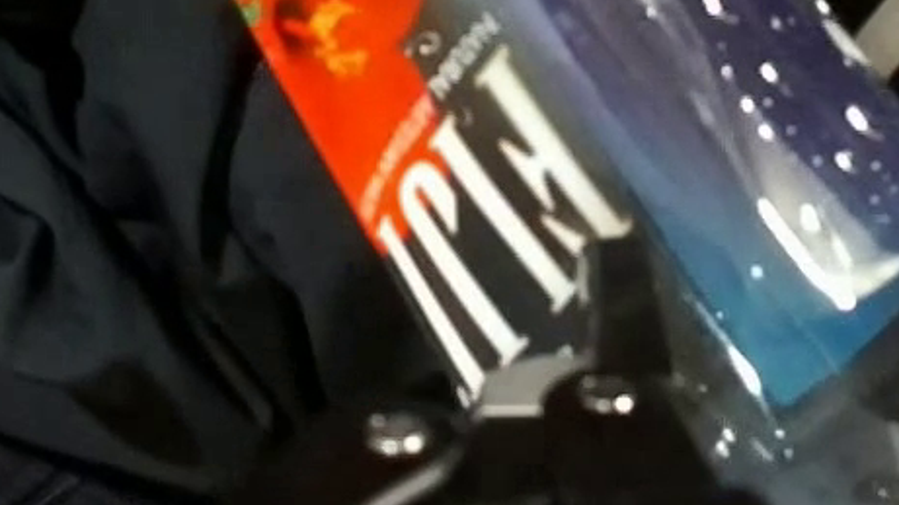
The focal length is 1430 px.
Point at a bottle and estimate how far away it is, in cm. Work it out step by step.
Location: (566, 65)
Opposite edges: (425, 330), (827, 18)
Span in the image = √((827 - 425)² + (330 - 18)²) = 509 px
Real span ≈ 7.0 cm
Depth = focal length × real span / span in the image = 1430 × 7.0 / 509 = 19.7 cm
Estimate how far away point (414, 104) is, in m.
0.197
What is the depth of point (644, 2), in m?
0.183
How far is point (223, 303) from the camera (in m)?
0.301
